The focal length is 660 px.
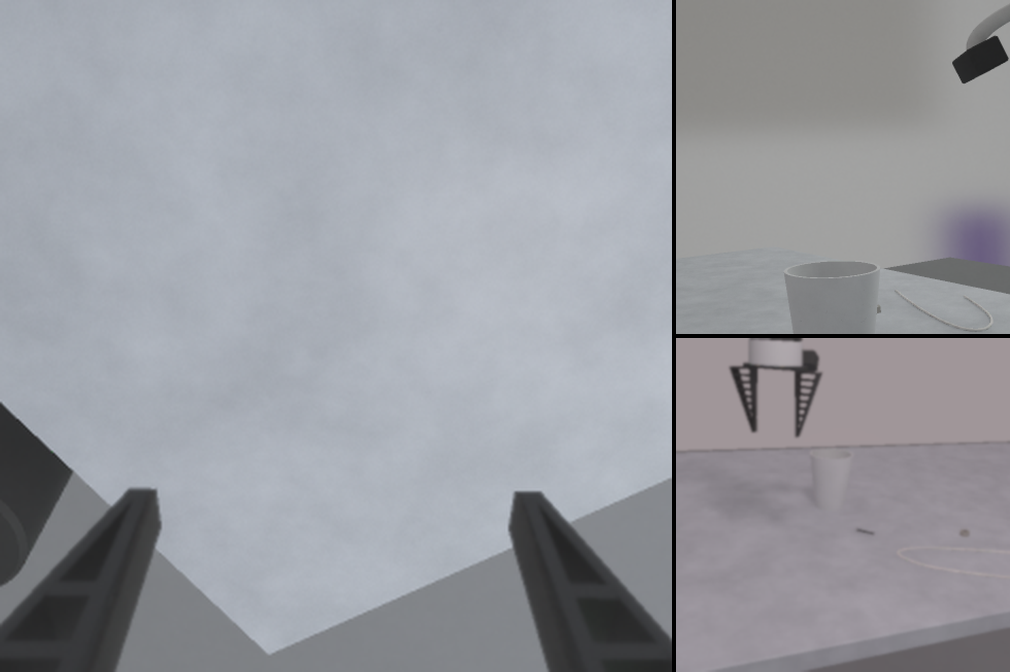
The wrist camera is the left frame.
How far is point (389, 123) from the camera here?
10.50 inches

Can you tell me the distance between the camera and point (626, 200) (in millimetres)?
282

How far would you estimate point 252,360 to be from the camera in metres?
0.329

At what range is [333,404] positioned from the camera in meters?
0.342

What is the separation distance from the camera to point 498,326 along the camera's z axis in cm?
31.6

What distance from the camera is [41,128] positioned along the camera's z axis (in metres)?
0.271

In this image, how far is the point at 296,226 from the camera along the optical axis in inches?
11.47
